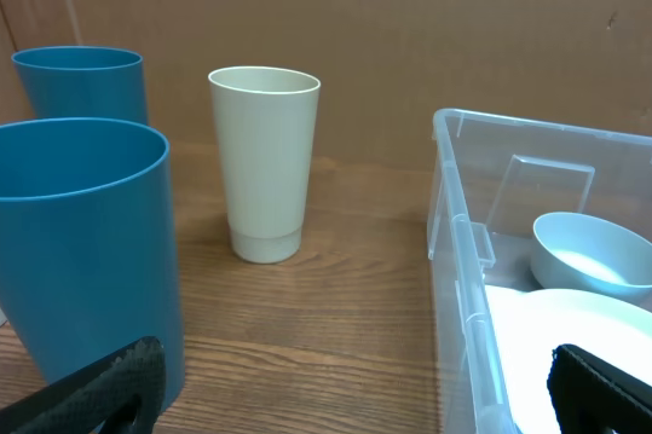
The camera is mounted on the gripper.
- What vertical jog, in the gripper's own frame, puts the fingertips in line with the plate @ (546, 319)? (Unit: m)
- down 0.141 metres
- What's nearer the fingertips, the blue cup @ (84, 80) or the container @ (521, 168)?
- the blue cup
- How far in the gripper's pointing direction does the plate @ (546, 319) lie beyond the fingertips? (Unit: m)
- 0.179 metres
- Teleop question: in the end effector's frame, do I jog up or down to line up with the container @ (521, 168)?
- down
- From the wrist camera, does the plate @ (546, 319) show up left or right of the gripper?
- right
